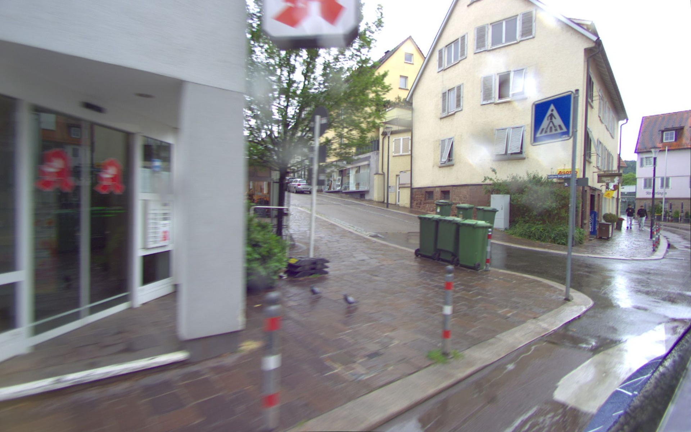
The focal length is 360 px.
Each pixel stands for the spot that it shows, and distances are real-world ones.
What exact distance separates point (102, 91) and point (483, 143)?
1727cm

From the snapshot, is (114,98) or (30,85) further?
(114,98)

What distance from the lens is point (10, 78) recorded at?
2.89m

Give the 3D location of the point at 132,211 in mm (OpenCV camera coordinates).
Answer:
(-2547, -3, 4370)

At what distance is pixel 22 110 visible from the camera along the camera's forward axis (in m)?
3.02

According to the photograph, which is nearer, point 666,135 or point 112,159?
point 112,159

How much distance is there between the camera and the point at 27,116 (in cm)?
304

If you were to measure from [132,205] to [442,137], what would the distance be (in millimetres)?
18540

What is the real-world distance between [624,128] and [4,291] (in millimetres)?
34670

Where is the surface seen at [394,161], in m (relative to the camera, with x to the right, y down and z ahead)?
(4.03, -3.67, 27.08)

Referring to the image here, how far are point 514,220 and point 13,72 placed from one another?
17.7 meters

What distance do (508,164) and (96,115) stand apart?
1713cm

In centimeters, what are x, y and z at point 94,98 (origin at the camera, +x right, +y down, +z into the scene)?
(-258, -114, 374)

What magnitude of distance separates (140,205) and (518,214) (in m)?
15.3

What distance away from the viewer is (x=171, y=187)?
58.6 feet

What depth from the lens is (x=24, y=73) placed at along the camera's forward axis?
9.87ft

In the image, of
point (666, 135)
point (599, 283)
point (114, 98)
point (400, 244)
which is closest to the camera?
point (114, 98)

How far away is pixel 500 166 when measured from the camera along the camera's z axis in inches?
684

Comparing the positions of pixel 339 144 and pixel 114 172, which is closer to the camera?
pixel 114 172

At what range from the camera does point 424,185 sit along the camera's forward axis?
22.0 m

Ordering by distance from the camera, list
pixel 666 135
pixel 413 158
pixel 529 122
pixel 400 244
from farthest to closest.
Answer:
pixel 666 135 > pixel 413 158 > pixel 529 122 > pixel 400 244

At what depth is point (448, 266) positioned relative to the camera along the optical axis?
811 cm

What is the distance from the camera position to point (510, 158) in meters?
17.1
